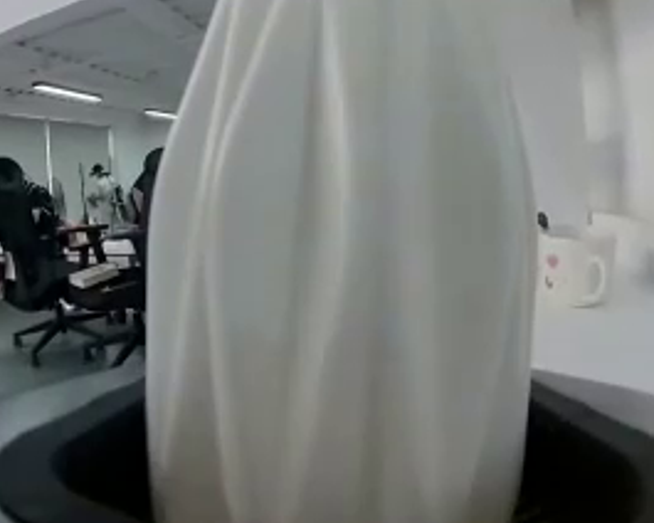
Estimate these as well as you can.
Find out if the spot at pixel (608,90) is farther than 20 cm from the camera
yes
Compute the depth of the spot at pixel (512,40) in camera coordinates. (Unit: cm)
52 cm
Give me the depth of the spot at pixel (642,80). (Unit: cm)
47 cm
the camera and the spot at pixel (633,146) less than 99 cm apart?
yes
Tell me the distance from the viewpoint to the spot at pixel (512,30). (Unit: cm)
52 cm
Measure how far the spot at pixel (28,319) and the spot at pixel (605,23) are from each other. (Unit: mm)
2689 mm
